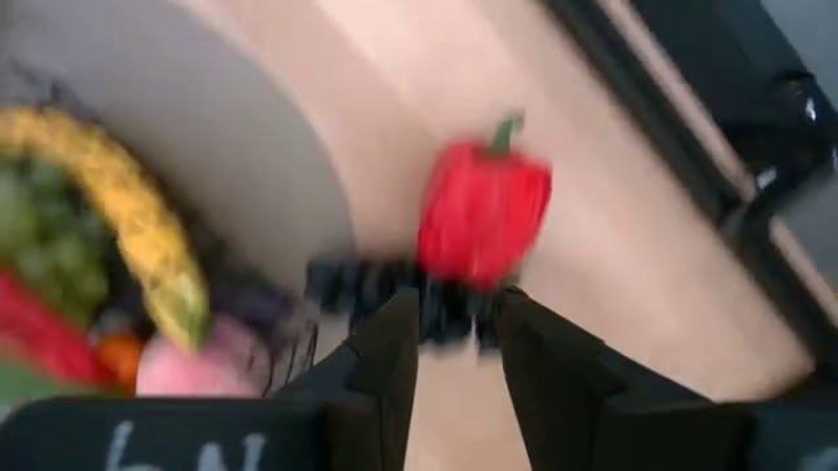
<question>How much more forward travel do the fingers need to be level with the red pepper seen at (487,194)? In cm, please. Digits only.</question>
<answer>13</answer>
